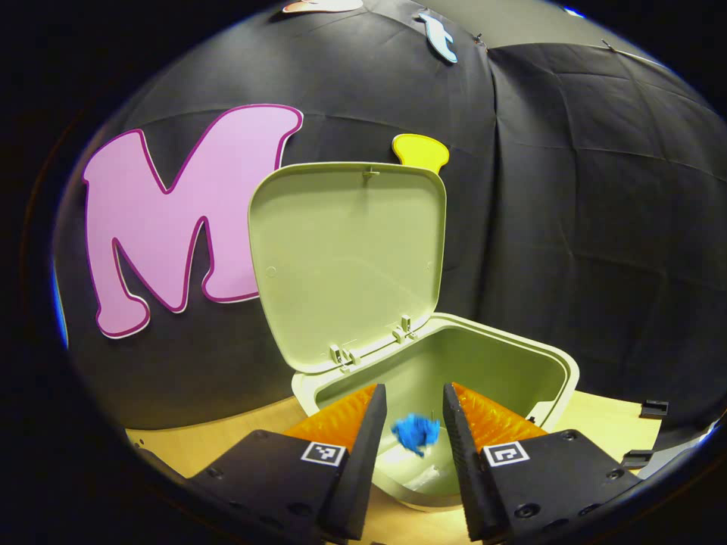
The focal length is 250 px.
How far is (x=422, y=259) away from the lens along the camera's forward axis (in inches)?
9.95

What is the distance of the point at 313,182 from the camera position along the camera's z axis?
0.17 metres

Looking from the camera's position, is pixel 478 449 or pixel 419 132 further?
pixel 419 132

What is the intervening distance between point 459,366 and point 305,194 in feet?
0.90

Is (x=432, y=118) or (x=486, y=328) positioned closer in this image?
(x=486, y=328)

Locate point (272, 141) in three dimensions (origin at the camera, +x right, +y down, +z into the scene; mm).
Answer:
(-141, -208, 282)

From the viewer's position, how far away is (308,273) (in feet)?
0.62

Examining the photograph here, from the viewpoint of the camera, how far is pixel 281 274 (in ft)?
0.58

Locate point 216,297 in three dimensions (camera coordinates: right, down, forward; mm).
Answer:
(-210, 37, 297)

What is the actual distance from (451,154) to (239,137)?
476 mm

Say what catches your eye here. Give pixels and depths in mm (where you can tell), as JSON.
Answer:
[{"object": "little green garbage bin", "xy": [563, 378], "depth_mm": 138}, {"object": "lid", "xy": [351, 256], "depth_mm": 207}, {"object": "blue crumpled paper", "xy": [414, 434]}]

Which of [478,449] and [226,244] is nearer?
[478,449]

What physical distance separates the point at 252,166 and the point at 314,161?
9.4 centimetres

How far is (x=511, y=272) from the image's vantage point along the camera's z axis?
671 millimetres

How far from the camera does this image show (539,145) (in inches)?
21.01

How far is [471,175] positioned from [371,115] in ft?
1.20

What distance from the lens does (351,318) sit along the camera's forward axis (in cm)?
22.2

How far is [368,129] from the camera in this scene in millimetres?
357
